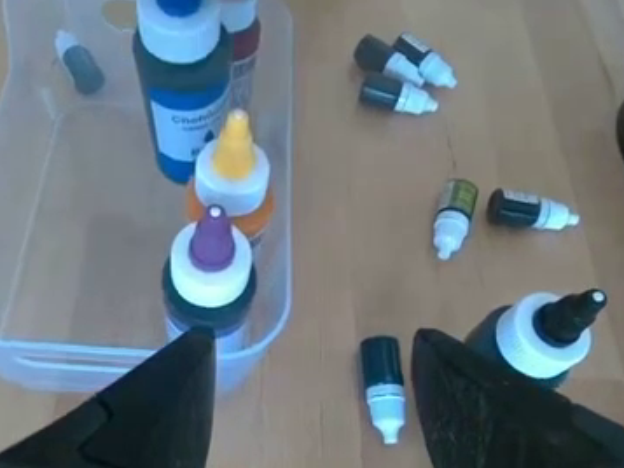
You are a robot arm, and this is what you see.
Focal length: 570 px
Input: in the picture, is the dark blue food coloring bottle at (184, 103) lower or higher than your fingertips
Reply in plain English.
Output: In the picture, the dark blue food coloring bottle at (184, 103) appears higher than the fingertips.
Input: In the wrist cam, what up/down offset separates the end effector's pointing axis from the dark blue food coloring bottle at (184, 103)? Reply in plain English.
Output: Moving 0.039 metres up aligns it.
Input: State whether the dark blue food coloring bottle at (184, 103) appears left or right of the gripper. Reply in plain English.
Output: From what I can see, left.
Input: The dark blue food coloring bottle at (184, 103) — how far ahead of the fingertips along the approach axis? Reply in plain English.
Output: 0.129 metres in the pointing direction.
